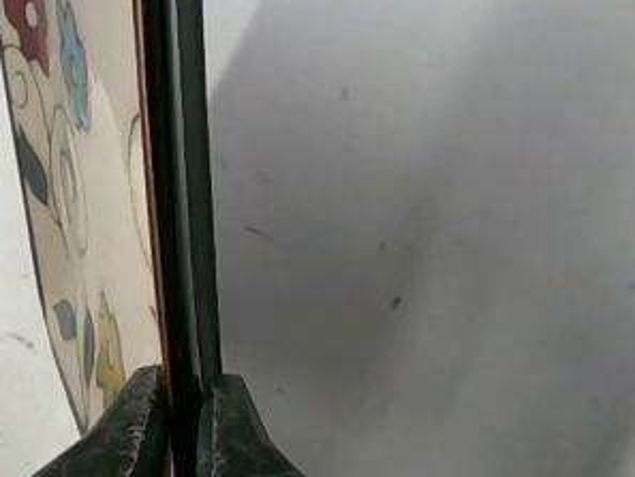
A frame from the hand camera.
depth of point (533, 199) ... 27.3 centimetres.
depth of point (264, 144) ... 34.4 centimetres.
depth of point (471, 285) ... 27.2 centimetres.
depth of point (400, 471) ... 25.9 centimetres.
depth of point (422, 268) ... 28.4 centimetres.
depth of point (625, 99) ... 27.0 centimetres.
